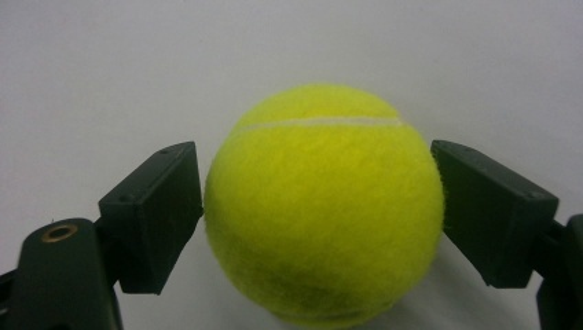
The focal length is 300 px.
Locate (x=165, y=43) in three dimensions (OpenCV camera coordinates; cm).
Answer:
(-6.8, -6.7, 16.2)

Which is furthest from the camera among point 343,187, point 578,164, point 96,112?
point 96,112

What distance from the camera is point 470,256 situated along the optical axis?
8.0 cm

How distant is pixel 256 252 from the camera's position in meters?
0.062

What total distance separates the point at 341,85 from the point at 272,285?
0.098 meters

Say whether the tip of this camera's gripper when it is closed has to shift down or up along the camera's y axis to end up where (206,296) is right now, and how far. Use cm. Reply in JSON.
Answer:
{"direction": "down", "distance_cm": 4.3}

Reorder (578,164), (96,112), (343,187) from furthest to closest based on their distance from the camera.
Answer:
(96,112), (578,164), (343,187)

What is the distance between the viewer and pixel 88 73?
6.62 inches

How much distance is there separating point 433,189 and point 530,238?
2.5cm

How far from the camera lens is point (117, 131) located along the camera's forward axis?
5.94 inches

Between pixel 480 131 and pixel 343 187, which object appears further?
pixel 480 131

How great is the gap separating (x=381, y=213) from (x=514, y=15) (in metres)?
0.128

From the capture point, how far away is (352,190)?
0.197 feet

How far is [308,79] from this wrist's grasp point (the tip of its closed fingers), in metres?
0.055

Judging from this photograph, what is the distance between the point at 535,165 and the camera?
0.362 feet

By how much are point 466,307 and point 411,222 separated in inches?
2.54

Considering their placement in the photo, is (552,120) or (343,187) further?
(552,120)

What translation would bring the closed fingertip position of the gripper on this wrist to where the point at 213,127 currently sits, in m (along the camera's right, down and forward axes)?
(-0.045, -0.026, 0.027)

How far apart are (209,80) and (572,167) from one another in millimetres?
154

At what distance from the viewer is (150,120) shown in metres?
0.148

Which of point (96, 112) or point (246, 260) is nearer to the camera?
point (246, 260)

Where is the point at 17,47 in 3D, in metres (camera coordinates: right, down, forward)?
(-0.174, -0.076, 0.189)

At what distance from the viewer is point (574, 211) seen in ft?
0.340

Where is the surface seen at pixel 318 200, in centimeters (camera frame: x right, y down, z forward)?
(0.6, 0.8, 6.6)

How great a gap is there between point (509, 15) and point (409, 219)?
0.124 metres

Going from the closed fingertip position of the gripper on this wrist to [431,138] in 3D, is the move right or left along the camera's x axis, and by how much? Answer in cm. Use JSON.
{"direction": "right", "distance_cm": 4.8}

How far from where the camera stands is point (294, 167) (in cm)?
6.7
